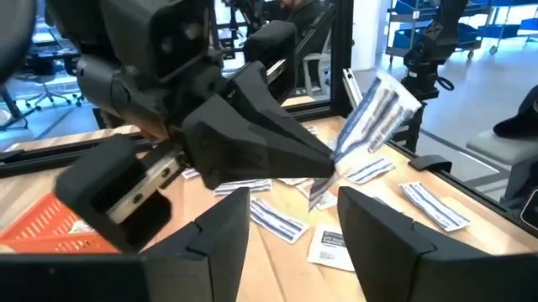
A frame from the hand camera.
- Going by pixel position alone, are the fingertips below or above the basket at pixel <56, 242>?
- Above.
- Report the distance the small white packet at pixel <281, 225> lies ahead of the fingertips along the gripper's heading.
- 189 mm.
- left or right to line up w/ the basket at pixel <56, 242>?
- Left.
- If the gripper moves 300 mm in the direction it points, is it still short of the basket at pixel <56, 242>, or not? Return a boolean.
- False
